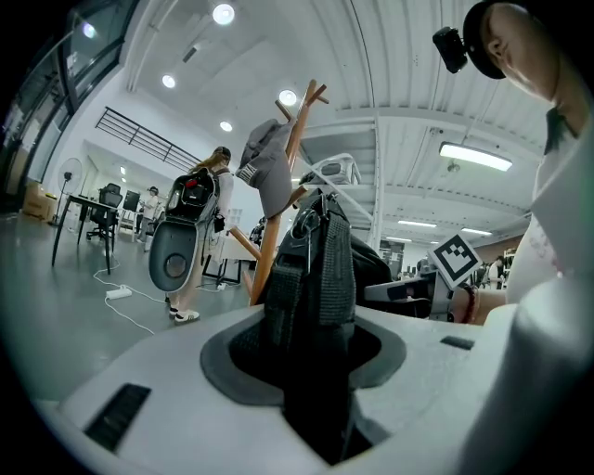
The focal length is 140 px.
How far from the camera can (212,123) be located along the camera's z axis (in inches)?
153.96

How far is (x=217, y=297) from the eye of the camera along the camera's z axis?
1517 millimetres

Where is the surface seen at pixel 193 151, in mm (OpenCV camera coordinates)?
(-4024, -3129, 4117)

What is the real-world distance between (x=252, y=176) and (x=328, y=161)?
60.8 cm

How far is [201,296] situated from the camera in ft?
4.535

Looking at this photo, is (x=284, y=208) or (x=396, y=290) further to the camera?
(x=284, y=208)

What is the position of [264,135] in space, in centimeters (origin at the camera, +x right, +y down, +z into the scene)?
(-8.7, -24.1, 29.8)

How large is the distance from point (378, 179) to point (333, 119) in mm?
1531

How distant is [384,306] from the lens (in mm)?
183

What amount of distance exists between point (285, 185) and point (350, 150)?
93.7 centimetres

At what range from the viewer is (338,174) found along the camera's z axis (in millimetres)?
696

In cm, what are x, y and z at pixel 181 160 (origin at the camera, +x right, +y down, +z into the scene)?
(-427.9, -268.4, 383.6)

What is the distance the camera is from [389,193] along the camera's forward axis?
9.396 feet

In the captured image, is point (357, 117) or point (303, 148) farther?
point (357, 117)

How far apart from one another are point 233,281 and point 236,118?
513.5cm

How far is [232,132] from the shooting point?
437.4 cm

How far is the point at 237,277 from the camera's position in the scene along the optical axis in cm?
225.8

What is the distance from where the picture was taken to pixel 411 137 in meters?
1.443

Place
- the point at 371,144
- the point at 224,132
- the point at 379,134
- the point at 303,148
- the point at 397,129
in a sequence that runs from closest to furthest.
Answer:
the point at 379,134 < the point at 371,144 < the point at 303,148 < the point at 397,129 < the point at 224,132

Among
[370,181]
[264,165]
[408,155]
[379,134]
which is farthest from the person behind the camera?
[408,155]

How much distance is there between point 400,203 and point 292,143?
166.25 inches

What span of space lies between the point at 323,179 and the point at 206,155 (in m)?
6.182

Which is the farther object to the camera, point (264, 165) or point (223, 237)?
point (223, 237)
